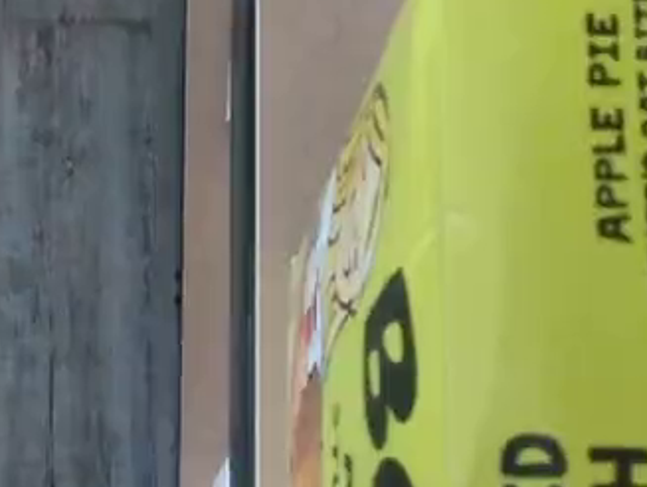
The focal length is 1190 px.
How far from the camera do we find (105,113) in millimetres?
1060

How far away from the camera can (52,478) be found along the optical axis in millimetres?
961

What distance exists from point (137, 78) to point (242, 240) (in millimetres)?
789

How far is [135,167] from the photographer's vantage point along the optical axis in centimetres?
105.0

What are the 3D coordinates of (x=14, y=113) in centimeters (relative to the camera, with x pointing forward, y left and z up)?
(104.7, 27.3, 11.5)

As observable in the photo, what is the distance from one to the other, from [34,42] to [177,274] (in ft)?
0.818

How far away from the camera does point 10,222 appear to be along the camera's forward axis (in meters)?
1.018

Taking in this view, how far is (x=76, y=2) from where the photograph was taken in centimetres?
108.6

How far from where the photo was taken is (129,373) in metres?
0.997

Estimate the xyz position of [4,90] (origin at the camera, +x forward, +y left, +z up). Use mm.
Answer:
(1052, 283, 136)

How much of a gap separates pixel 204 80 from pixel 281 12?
2.303 ft

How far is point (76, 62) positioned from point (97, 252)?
7.04 inches

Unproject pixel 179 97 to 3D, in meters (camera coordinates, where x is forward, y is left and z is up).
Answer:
(1.074, 0.130, 0.131)

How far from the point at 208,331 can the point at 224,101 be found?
196 millimetres

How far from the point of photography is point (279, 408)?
281 mm

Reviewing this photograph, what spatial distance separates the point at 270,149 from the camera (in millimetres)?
301

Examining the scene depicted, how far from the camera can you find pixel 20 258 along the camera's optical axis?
101.0 cm
